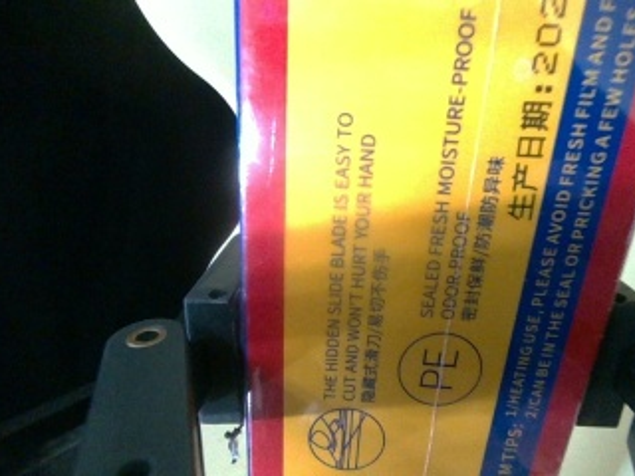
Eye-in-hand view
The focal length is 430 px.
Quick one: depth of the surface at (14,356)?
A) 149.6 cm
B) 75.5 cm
B)
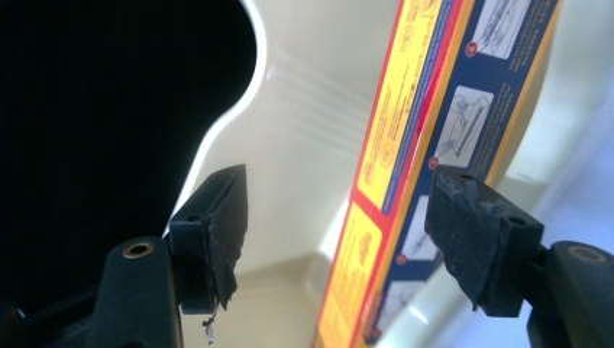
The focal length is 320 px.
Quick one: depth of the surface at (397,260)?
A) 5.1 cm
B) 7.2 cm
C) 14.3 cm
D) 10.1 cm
C)
